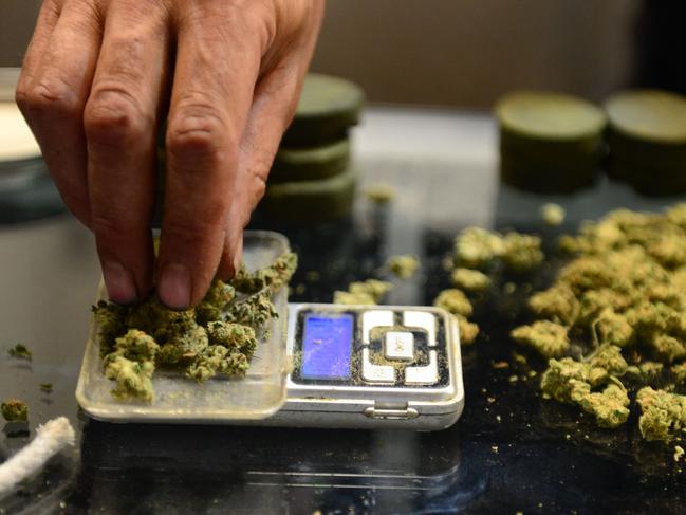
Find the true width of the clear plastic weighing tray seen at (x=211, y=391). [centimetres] It measures about 6.7 cm.
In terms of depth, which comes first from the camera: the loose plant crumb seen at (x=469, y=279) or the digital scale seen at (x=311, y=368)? Going with the digital scale.
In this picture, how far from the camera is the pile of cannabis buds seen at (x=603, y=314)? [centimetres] Roughly 53.7 cm from the viewpoint.
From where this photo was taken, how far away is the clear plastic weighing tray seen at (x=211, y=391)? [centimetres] I'd say 46.8 cm.
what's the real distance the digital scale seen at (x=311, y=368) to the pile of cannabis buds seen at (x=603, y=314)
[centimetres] Straight line: 11.7 cm.
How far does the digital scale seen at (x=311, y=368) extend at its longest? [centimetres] Maybe 12.5 cm.
